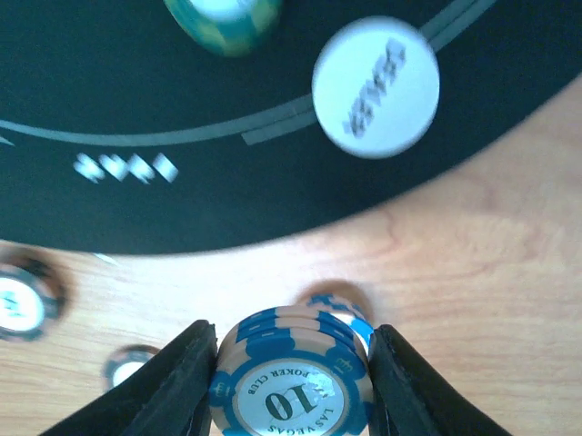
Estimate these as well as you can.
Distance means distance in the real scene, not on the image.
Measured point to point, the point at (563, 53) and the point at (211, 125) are 13.6 cm apart.
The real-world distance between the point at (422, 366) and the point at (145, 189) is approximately 12.9 cm.
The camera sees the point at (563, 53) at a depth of 13.2 cm.
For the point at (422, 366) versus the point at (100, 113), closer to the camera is the point at (422, 366).
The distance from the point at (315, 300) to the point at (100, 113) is 12.0 cm.
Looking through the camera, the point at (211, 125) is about 14.3 cm away.
